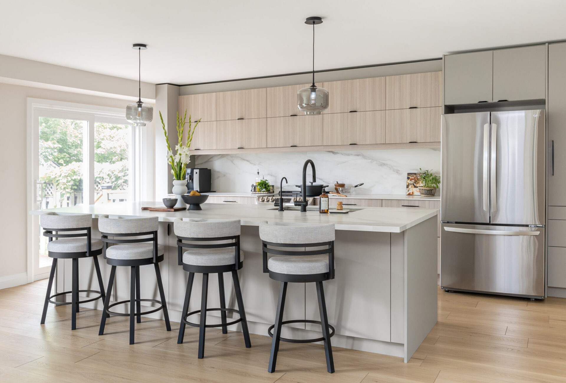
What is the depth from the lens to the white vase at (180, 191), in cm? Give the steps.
Edge pixels: (180, 180), (179, 206)
Real size across the line of sight: about 22.9 cm
Apparent size = sqrt((180 - 179)^2 + (206 - 180)^2) = 26 px
Focal length: about 460 px
Distance = focal length * real size / apparent size = 460 * 22.9 / 26 = 405.2 cm
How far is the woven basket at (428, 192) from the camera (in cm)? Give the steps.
Edge pixels: (418, 189), (436, 190)
Real size across the line of sight: about 20.6 cm
Apparent size = sqrt((436 - 418)^2 + (190 - 189)^2) = 18 px
Distance = focal length * real size / apparent size = 460 * 20.6 / 18 = 526.4 cm
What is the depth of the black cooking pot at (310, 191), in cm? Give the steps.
Edge pixels: (298, 187), (328, 185)
Real size across the line of sight: about 26.5 cm
Apparent size = sqrt((328 - 298)^2 + (187 - 185)^2) = 30 px
Distance = focal length * real size / apparent size = 460 * 26.5 / 30 = 406.3 cm
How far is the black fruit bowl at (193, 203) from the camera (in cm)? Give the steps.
Edge pixels: (181, 196), (208, 196)
Real size across the line of sight: about 22.9 cm
Apparent size = 208 - 181 = 27 px
Distance = focal length * real size / apparent size = 460 * 22.9 / 27 = 390.1 cm
